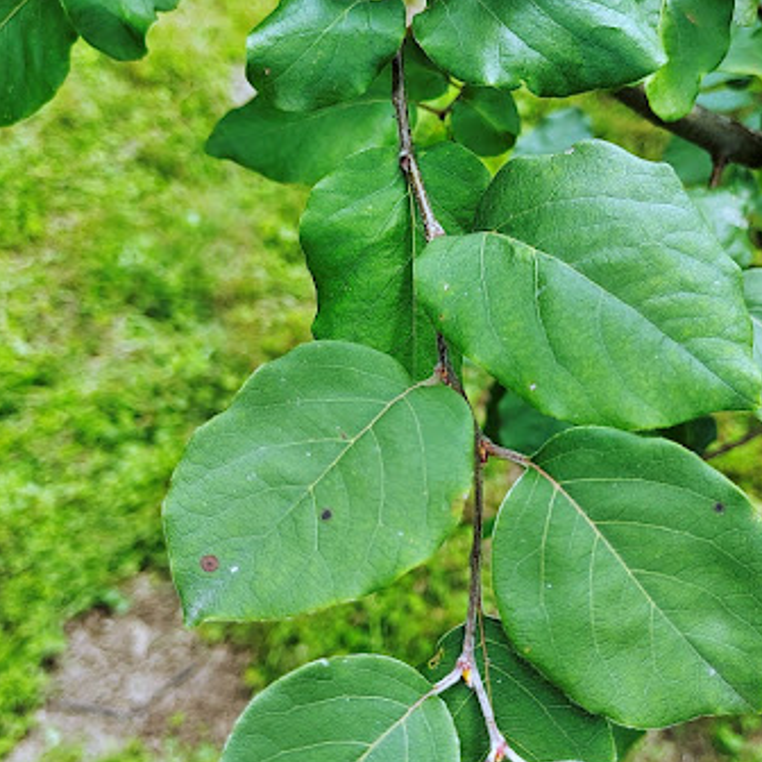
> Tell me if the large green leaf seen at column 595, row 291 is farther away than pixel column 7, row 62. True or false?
false
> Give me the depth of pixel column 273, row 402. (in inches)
~15.6 in
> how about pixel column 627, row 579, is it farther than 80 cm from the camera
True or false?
false
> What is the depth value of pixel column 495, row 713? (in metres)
~0.433 m
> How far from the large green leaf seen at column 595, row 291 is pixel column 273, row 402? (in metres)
~0.090 m
